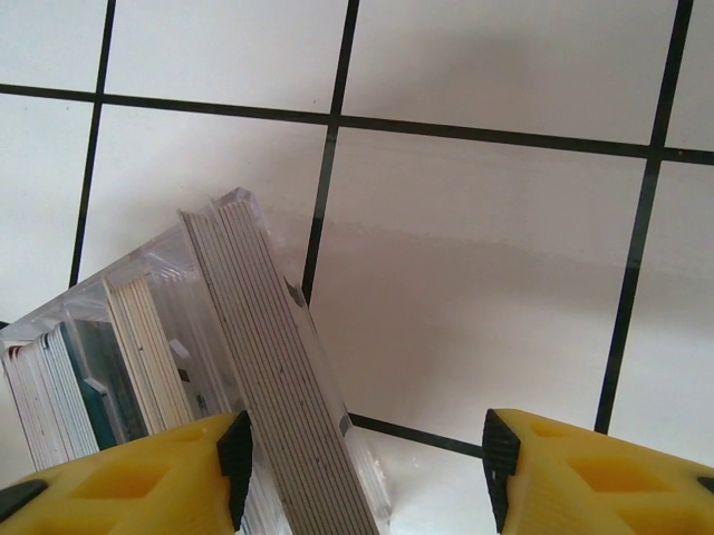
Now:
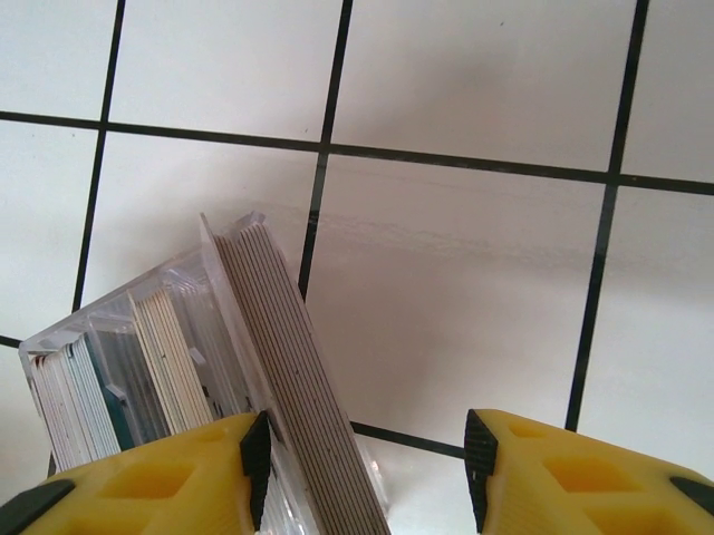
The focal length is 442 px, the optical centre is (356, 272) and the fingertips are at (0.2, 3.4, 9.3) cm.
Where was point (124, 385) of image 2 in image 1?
[105, 378]
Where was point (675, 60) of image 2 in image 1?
out of view
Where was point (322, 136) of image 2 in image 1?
[332, 107]
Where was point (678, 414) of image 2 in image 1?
out of view
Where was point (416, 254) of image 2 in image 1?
[432, 238]
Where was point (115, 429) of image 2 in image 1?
[93, 426]
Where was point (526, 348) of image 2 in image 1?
[552, 344]
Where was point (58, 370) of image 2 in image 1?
[33, 362]
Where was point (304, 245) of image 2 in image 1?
[311, 225]
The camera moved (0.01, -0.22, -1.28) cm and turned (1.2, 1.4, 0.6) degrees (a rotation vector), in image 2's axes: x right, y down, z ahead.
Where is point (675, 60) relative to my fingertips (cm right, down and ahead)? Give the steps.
Match in image 1: out of view, so can't triangulate
Depth by eye ≈ 14.0 cm
Right of the camera = (x - centre x) * depth / focal length = (675 - 356) * 14.0 / 442 = 10.1 cm
Down from the camera = (y - centre y) * depth / focal length = (60 - 272) * 14.0 / 442 = -6.7 cm
Offset = (right, down, depth) - fingertips = (10.1, -6.7, 14.0) - (0.2, 3.4, 9.3) = (9.9, -10.1, 4.7) cm
If I closed now, would that point be between the fingertips? no
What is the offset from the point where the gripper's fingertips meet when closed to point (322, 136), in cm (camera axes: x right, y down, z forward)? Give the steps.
Match in image 1: (332, 107)
Lens distortion: small
Corrected for the turn = (332, 107) rotated by (-1.2, -1.4, -0.6) degrees = (320, 118)
Shift in y = 118 - 136 = -18 px
Pixels from centre = 118 - 272 = -154 px
Depth = (focal length * move down - pixels from centre * move ahead) / shift = (442 * (-0.22) - (-154) * (-1.28)) / (-18) = (-97.24 - 197.12) / (-18) = -294.36 / (-18) = 16.4 cm
Right of the camera = (x - centre x) * depth / focal length = (322 - 356) * 16.4 / 442 = -1.3 cm
Down from the camera = (y - centre y) * depth / focal length = (136 - 272) * 16.4 / 442 = -5.0 cm
Offset = (right, down, depth) - fingertips = (-1.3, -5.0, 16.4) - (0.2, 3.4, 9.3) = (-1.5, -8.4, 7.1) cm
If I closed now, would that point be between the fingertips? no
